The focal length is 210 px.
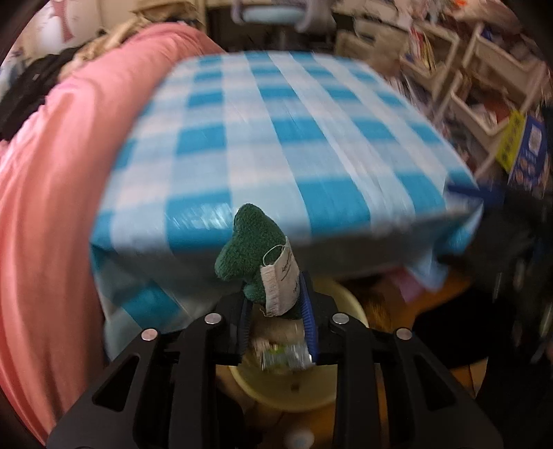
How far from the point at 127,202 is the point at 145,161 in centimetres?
5.6

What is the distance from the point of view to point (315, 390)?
0.263 metres

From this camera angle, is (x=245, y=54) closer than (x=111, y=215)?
No

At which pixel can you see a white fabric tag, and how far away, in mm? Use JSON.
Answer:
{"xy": [281, 283], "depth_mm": 101}

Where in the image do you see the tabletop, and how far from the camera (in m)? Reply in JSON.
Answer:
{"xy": [294, 137], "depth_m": 0.222}

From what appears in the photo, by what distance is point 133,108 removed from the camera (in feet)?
0.758

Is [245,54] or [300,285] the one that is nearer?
[300,285]

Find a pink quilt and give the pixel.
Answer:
(52, 172)

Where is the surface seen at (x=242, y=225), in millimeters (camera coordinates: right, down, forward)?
(-15, 0, 101)

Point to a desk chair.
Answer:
(266, 13)

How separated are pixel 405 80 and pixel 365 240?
1091mm

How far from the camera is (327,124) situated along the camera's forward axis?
24.4 centimetres

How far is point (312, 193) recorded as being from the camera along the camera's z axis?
0.181 meters

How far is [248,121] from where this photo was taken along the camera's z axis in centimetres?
23.6

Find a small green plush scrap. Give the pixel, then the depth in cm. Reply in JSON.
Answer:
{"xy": [249, 238], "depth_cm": 10.0}

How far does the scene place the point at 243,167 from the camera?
0.631 feet

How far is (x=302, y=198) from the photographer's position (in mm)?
177

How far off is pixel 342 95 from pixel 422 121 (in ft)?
0.532

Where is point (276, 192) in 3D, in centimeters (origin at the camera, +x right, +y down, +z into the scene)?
(0.1, -2.8, 17.9)

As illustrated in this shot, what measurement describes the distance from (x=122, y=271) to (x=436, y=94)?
3.798ft

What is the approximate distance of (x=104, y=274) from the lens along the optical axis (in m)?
0.152

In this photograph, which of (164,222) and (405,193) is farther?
(405,193)
